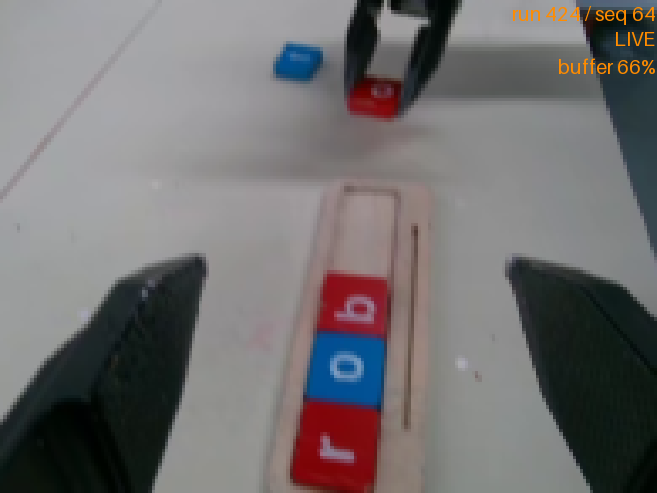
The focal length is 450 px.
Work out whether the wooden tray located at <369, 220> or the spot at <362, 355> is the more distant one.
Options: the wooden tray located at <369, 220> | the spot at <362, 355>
the wooden tray located at <369, 220>

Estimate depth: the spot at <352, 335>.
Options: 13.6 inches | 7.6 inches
7.6 inches

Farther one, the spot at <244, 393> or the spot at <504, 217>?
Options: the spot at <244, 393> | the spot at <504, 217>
the spot at <504, 217>

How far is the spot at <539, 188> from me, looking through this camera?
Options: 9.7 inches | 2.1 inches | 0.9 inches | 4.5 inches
9.7 inches

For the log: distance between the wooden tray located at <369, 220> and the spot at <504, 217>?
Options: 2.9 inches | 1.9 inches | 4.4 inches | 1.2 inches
2.9 inches

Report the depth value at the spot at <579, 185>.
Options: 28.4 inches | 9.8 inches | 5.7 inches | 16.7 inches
9.8 inches

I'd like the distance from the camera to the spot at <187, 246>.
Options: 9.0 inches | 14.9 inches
9.0 inches

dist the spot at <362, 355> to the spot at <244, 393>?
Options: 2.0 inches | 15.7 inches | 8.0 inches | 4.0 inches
2.0 inches

